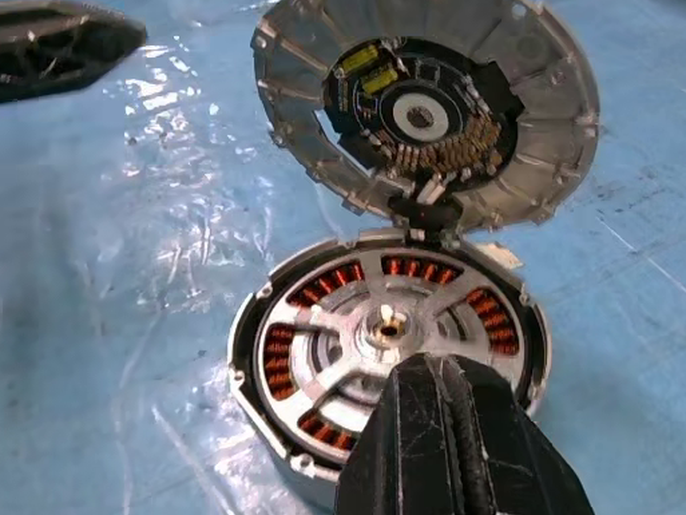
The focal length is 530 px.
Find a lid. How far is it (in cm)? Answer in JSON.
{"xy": [441, 110], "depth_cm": 13.7}
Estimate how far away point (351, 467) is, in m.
0.073
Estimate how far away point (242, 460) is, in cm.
17.4
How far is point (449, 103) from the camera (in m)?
0.134
